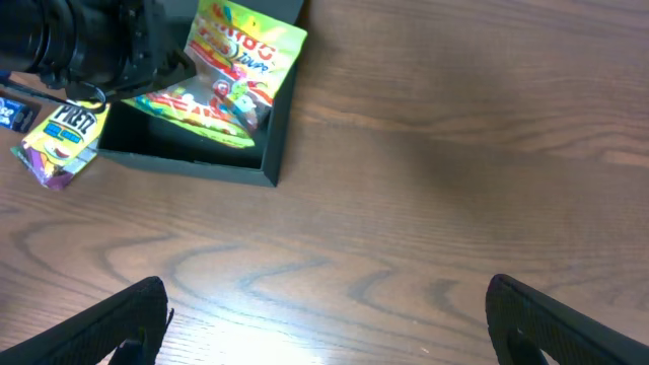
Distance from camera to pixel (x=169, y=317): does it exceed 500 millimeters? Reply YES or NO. NO
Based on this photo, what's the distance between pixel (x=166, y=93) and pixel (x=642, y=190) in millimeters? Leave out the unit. 582
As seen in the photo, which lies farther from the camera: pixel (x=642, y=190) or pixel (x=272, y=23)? pixel (x=642, y=190)
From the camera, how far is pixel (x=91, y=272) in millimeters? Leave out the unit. 415
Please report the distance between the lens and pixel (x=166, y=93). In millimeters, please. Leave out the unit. 322
